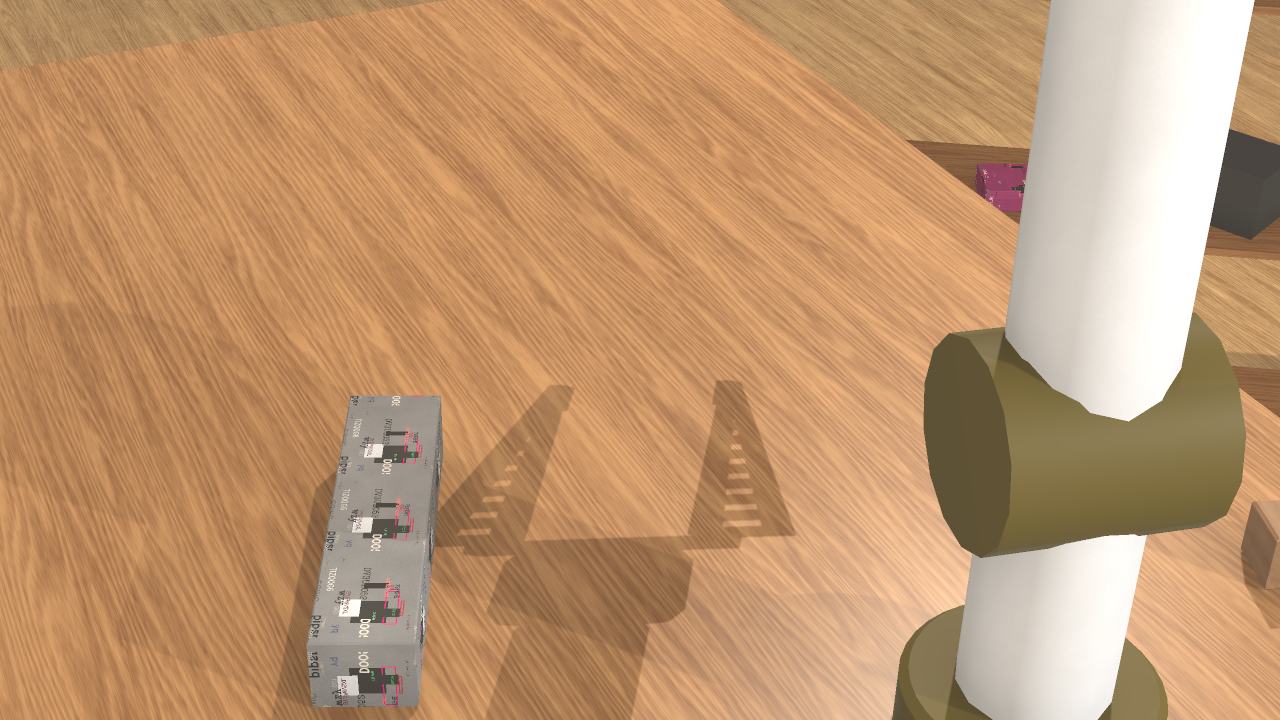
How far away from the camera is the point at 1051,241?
659mm

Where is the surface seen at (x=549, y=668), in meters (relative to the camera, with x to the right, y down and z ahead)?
(-0.041, 0.138, 0.843)

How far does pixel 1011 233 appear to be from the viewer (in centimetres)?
119.5

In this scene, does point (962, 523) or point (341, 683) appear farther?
point (341, 683)

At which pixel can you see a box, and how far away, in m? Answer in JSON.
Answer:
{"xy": [378, 555], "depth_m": 0.849}

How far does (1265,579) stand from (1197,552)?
0.037 m

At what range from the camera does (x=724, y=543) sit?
36.30 inches

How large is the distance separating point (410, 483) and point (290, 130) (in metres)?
0.475

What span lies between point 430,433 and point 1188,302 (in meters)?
0.399

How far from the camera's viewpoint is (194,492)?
0.947 meters

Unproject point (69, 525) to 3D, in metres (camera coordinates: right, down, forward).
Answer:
(-0.279, 0.081, 0.923)

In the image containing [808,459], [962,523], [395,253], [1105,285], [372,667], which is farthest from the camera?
[395,253]

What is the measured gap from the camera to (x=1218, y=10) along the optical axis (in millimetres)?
604

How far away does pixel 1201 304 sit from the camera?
2788mm

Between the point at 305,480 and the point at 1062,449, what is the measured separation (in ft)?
1.404

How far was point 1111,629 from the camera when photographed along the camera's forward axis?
0.744m

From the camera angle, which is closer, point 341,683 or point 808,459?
point 341,683

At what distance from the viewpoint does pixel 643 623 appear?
0.871m
